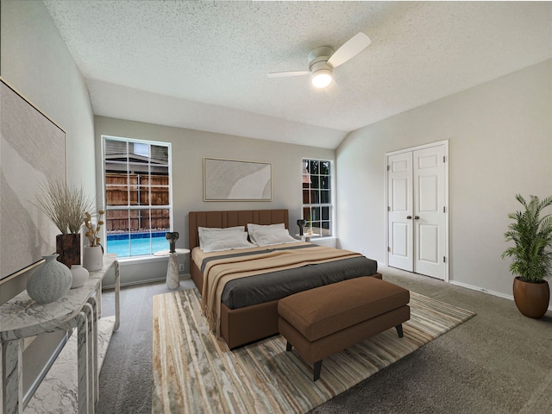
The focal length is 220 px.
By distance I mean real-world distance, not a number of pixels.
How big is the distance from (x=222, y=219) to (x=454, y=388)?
141 inches

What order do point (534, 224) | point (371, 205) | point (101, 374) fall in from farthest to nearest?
point (371, 205) → point (534, 224) → point (101, 374)

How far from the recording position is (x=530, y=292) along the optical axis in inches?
95.3

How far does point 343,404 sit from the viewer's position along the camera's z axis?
1.44m

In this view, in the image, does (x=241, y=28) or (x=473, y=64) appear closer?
(x=241, y=28)

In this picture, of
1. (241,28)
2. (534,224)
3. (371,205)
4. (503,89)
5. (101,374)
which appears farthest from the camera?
(371,205)

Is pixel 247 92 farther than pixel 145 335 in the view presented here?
Yes

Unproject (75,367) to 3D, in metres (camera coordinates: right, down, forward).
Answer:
(-1.53, 1.22, 1.70)

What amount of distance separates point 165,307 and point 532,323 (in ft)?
13.4

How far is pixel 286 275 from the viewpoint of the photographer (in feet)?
7.48

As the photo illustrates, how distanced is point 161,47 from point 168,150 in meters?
1.95

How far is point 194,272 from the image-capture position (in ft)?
11.6

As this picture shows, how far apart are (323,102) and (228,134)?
187 cm

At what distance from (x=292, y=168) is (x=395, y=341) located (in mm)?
3726

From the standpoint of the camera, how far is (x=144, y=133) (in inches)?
145

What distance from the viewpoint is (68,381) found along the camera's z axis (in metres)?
1.57

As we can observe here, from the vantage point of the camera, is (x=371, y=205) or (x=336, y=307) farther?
(x=371, y=205)

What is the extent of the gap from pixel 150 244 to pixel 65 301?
2.74 metres

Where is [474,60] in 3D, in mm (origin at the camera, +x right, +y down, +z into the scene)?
(2304, -1694, 2586)

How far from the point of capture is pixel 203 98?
3.43 metres

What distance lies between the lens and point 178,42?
220 centimetres

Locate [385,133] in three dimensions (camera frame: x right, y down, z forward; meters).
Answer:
(2.17, -1.45, 4.39)

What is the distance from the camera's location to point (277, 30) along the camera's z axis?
205 cm
